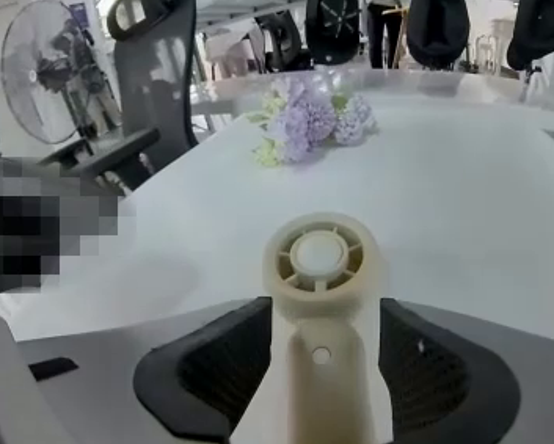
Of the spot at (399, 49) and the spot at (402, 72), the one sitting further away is the spot at (399, 49).
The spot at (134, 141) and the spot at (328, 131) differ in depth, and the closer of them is the spot at (328, 131).
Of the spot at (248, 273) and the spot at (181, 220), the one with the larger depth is the spot at (181, 220).
